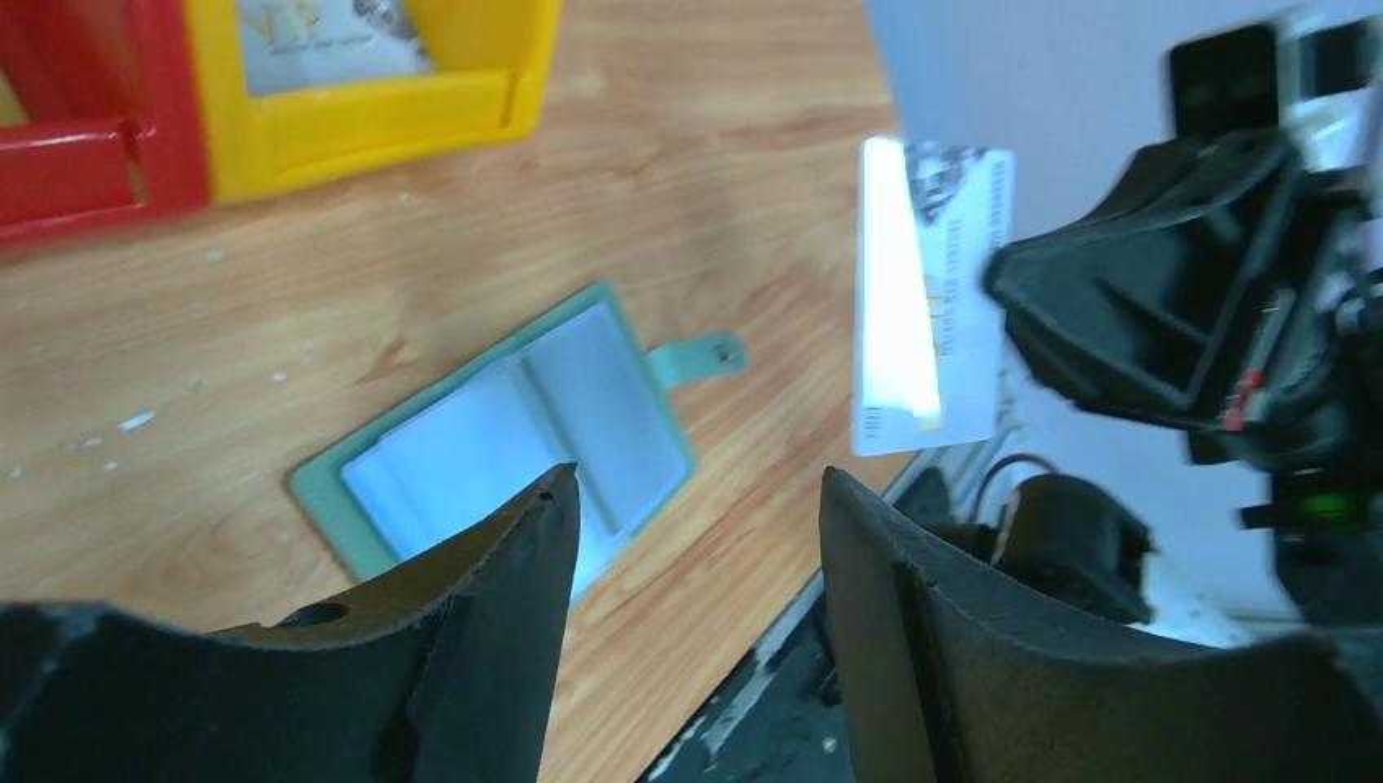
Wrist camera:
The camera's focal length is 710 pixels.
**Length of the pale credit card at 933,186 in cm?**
around 8.3 centimeters

